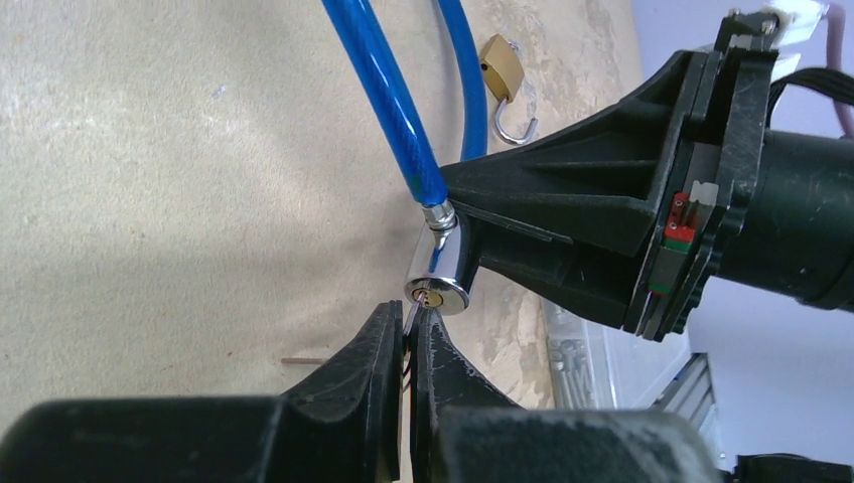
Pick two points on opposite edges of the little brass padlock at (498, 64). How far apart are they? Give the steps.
Real size ≈ 3.9 cm
Edge pixels: (488, 43), (514, 96)
Apparent size = √((514 − 488)² + (96 − 43)²) = 59 px
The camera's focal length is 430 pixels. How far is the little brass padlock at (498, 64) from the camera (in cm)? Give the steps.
Depth = focal length × real size ÷ apparent size = 430 × 3.9 ÷ 59 = 28.4 cm
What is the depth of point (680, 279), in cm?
13.9
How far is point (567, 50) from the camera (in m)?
0.410
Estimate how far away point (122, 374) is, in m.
0.127
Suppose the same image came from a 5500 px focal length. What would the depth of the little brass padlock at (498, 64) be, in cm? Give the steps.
Depth = focal length × real size ÷ apparent size = 5500 × 3.9 ÷ 59 = 363.6 cm
